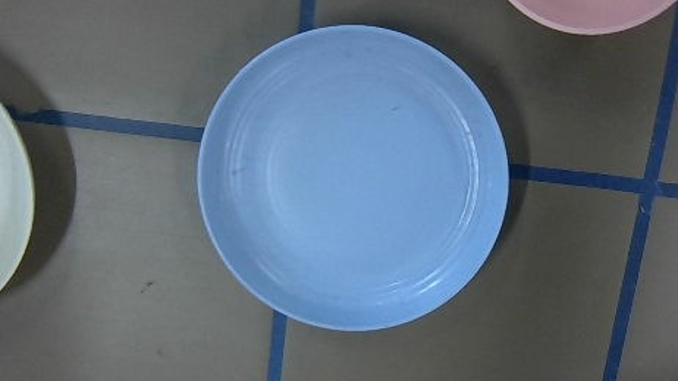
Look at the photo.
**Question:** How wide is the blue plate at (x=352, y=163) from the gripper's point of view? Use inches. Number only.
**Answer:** 7.9

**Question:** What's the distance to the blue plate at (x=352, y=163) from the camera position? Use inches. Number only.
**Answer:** 18.0

